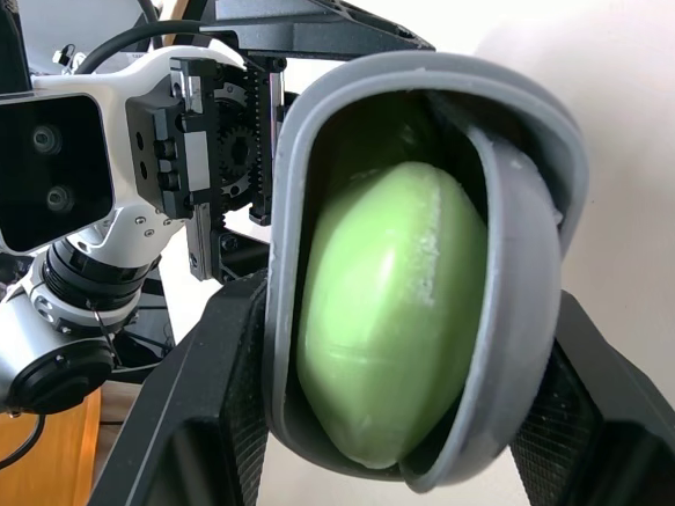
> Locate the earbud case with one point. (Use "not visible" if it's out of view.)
not visible
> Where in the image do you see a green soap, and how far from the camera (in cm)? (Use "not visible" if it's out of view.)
(386, 306), 5.6cm
